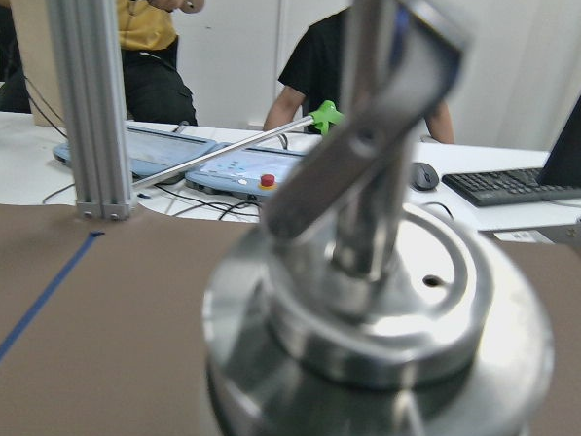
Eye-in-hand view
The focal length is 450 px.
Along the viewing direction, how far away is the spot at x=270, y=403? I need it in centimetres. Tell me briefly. Seen from the camera, the spot at x=270, y=403 lies at a depth of 10.8cm.
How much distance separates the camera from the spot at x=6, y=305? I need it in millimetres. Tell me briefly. In camera coordinates, the spot at x=6, y=305 has a depth of 430mm.
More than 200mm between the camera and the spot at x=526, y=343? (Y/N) N
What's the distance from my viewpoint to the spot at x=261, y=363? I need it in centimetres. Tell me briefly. From the lens, the spot at x=261, y=363 is about 11.6cm away.
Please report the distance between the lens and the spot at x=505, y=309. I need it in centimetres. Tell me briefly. Relative to the camera, the spot at x=505, y=309 sits at a depth of 12.6cm.
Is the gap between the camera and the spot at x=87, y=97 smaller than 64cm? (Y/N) Y
